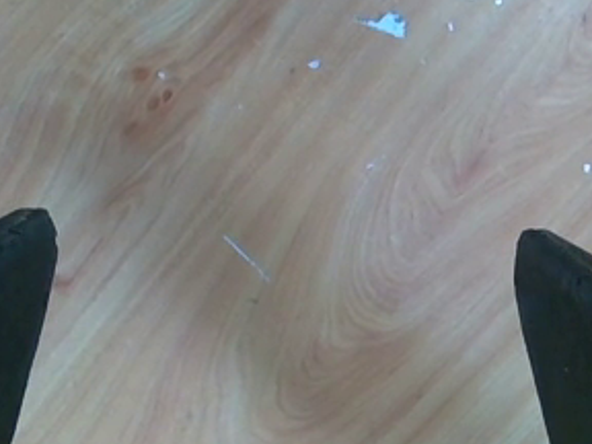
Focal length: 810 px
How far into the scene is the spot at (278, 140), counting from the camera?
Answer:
About 27.4 centimeters
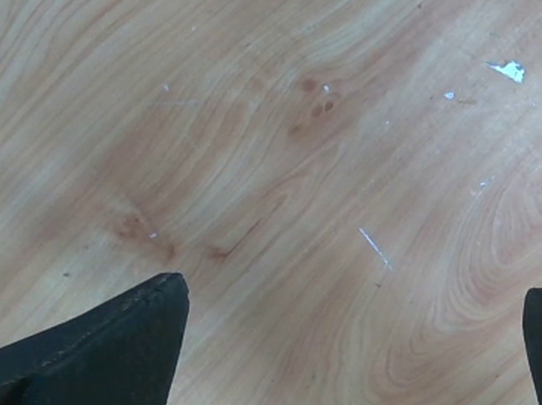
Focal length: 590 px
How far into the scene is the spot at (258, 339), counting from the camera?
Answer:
About 25.2 centimeters
